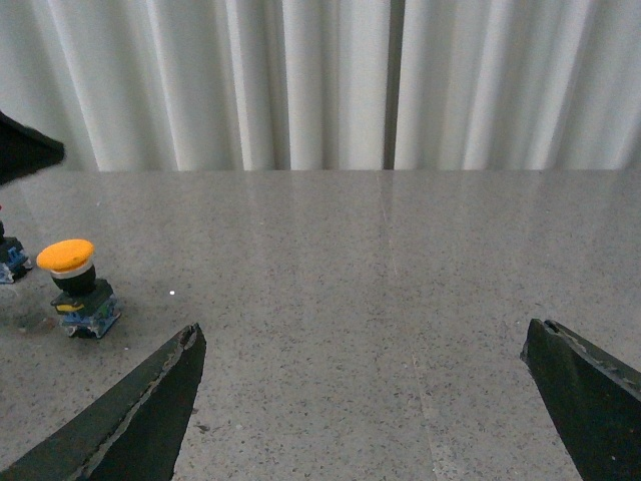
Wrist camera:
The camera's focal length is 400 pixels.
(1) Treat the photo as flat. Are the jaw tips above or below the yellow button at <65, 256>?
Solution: In the photo, the jaw tips are below the yellow button at <65, 256>.
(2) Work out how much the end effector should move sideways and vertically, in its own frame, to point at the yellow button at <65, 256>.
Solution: In the gripper's own frame, pointing the fingers straight at the yellow button at <65, 256> calls for a shift of 203 mm left and 89 mm down.
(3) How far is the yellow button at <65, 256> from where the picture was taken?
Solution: In camera coordinates, the yellow button at <65, 256> has a depth of 302 mm.
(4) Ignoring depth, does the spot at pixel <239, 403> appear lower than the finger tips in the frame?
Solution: Yes.
